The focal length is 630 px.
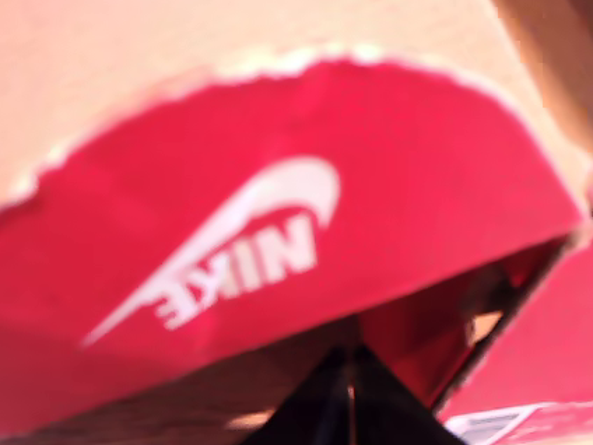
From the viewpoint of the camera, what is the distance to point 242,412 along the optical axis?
0.168 meters

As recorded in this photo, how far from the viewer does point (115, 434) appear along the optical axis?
6.35 inches

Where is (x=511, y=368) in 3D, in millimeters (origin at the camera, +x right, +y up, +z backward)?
(35, -24, -100)

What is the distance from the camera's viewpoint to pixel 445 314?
9.9 cm

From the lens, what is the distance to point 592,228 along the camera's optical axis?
0.064 m

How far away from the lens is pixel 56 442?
15.9cm

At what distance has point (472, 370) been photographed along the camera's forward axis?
0.320 feet

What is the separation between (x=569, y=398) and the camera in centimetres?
12.4

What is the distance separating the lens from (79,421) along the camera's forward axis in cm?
16.3

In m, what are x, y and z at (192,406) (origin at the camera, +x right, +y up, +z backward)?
(-0.027, -0.048, -0.168)

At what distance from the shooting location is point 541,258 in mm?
72

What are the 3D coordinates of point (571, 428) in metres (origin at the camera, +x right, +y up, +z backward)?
(0.070, -0.053, -0.158)
